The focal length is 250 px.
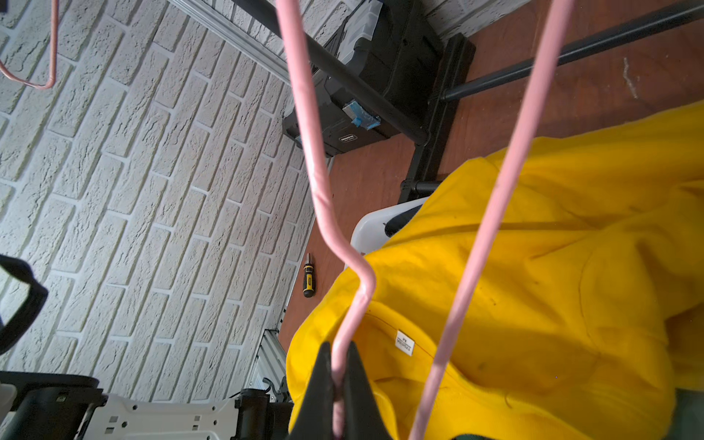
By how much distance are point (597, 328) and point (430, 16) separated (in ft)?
1.808

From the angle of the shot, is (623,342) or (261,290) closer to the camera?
(623,342)

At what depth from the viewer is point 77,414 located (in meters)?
0.280

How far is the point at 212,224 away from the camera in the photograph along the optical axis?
69.6 cm

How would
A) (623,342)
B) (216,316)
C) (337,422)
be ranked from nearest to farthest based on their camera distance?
(337,422)
(623,342)
(216,316)

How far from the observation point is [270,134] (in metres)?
0.773

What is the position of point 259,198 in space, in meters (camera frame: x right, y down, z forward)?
(-0.247, -0.051, 0.762)

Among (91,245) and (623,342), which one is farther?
(91,245)

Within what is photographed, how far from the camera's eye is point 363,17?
424 mm

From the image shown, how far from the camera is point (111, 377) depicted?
0.600 meters

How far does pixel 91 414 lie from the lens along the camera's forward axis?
0.299m

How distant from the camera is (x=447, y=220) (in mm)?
207

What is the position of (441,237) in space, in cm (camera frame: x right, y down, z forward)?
(8.0, 1.6, 19.3)

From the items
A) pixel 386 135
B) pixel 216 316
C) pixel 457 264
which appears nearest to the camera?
pixel 457 264

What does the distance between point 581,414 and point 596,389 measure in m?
0.015

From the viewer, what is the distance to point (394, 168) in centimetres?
51.9

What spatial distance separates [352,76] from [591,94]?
10.84 inches

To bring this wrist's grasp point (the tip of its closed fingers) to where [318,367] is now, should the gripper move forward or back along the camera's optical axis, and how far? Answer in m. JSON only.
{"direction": "back", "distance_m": 0.019}

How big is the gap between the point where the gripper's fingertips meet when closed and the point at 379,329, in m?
0.111

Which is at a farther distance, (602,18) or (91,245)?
(91,245)

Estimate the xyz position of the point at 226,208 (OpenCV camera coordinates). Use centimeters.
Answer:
(-32.6, -1.9, 71.4)

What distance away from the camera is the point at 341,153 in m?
0.733

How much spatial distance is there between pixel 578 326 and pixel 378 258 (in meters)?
0.138

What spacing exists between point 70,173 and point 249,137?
15.80 inches

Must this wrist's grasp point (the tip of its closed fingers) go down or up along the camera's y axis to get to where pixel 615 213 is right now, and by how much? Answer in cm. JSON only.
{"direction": "up", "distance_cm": 5.2}

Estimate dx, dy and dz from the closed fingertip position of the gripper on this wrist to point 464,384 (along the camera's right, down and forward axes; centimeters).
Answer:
(6.7, 3.4, 3.9)

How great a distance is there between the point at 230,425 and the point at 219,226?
44.2 centimetres
